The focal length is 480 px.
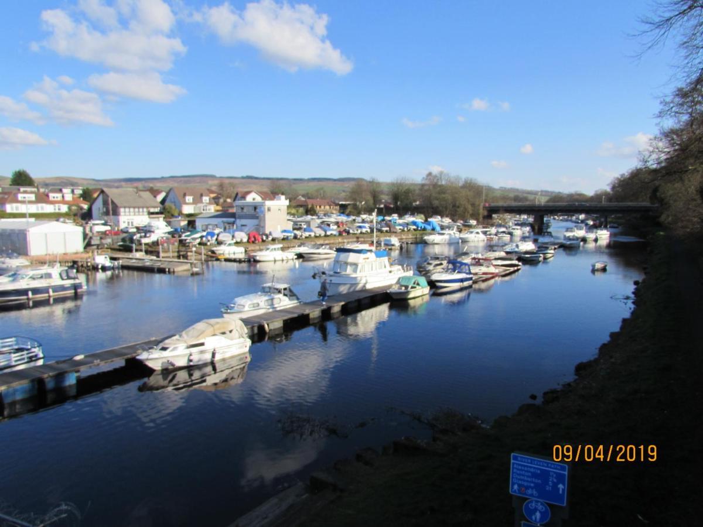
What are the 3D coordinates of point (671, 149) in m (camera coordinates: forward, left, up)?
(21.19, -14.04, 5.02)

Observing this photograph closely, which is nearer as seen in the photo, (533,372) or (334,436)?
(334,436)

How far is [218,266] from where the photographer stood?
50656 mm

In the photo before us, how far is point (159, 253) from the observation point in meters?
55.0

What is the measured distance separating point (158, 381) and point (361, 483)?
1196 cm

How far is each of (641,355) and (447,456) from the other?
378 inches

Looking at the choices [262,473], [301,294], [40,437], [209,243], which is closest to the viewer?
[262,473]

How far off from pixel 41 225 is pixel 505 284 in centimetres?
4596

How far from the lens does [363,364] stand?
69.0 feet

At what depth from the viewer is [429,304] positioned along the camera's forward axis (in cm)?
3406

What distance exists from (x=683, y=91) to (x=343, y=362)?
1579 centimetres

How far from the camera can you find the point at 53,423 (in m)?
15.7

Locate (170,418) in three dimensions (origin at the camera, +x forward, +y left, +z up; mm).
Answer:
(15914, 5955, -5125)

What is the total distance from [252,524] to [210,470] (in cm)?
378

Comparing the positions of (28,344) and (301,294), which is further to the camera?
(301,294)

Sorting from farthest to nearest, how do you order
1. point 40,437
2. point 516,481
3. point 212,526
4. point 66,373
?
point 66,373
point 40,437
point 212,526
point 516,481

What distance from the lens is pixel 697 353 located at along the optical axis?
50.1 ft

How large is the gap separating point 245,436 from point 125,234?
58.6 meters

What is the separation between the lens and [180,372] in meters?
19.9

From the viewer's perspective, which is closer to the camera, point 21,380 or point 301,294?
point 21,380

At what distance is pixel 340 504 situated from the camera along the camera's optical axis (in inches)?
371

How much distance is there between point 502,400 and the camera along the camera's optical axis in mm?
16750

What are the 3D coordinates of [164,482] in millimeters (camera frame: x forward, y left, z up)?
(12203, 4729, -5543)
